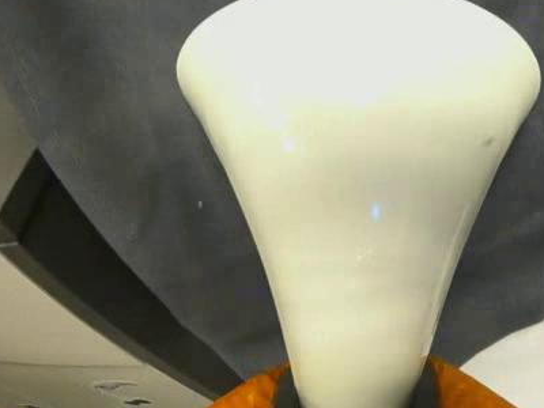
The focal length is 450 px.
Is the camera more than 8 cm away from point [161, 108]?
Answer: yes
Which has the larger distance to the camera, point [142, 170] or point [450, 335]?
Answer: point [450, 335]
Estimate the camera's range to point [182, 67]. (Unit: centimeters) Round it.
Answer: 13 cm
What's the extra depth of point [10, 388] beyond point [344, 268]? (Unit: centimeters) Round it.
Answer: 32 cm
